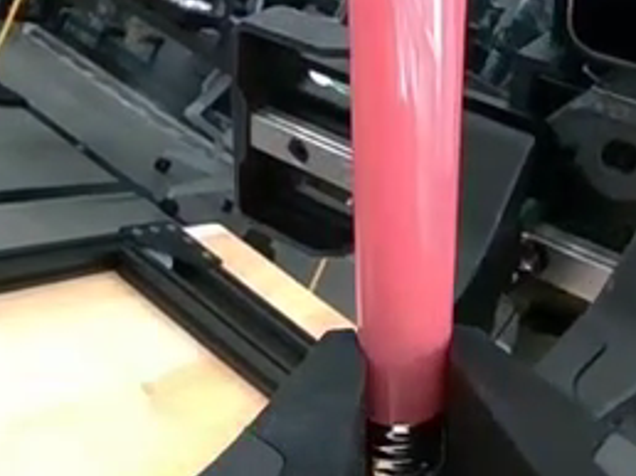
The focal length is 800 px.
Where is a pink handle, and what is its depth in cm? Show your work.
Position in the image: (405, 94)
Edges: (353, 97), (459, 97)
Span in pixels = 459 - 353 = 106 px
Real span ≈ 1.1 cm
Distance from the camera = focal length × real span / span in pixels = 800 × 1.1 / 106 = 8.3 cm
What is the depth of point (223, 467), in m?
0.067
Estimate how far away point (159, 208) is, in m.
2.942
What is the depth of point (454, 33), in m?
0.082
